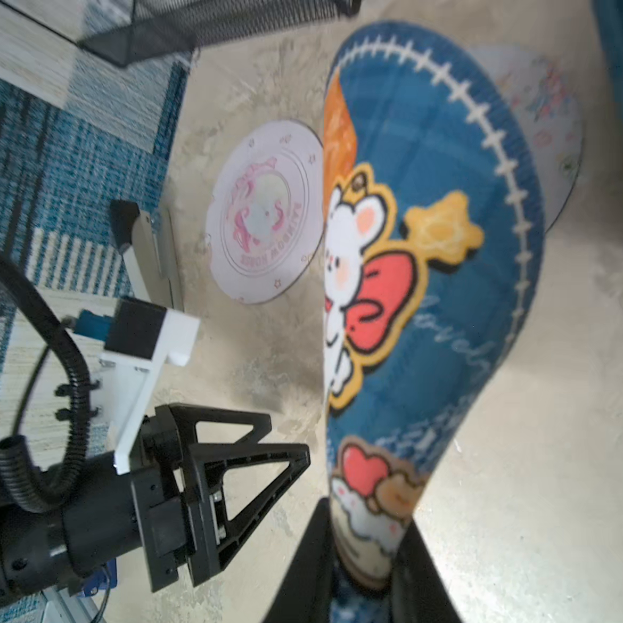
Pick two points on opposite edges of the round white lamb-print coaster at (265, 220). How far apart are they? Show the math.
Actual size ≈ 18.0 cm
Edges: (264, 124), (264, 301)
Size in pixels = 301 - 124 = 177 px
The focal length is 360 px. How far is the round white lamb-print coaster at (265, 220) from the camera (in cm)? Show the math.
Distance = focal length × actual size / size in pixels = 360 × 18.0 / 177 = 36.6 cm
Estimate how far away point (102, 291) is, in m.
0.53
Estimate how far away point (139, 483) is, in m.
0.19
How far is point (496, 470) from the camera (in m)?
0.23
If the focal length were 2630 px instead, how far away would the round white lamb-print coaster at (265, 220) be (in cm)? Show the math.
Distance = focal length × actual size / size in pixels = 2630 × 18.0 / 177 = 267.5 cm
